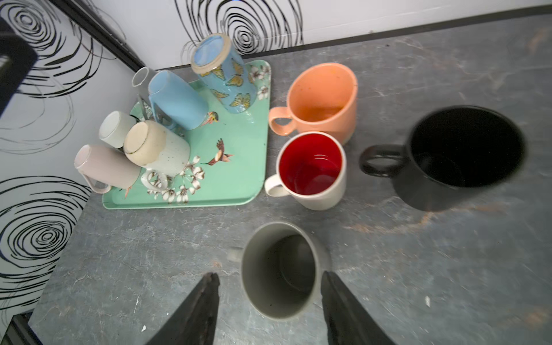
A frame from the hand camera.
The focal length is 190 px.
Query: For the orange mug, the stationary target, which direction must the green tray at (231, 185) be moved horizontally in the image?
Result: Right
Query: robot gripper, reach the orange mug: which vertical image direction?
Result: Up
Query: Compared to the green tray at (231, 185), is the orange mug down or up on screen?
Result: Up
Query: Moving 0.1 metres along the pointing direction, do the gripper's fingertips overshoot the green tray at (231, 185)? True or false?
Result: False
